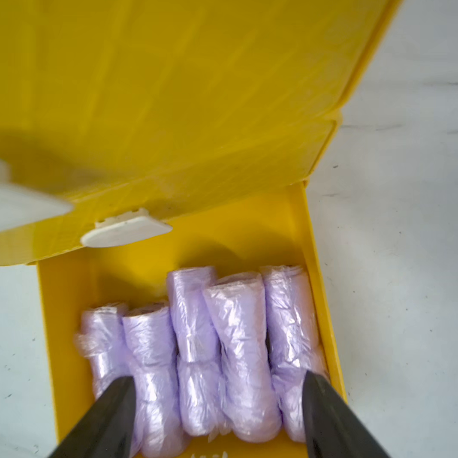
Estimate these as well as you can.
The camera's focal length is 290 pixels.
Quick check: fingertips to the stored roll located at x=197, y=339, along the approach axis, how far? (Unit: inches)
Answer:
Approximately 3.5 in.
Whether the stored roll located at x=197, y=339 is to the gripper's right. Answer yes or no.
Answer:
No.
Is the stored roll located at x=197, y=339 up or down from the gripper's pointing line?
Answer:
Down.
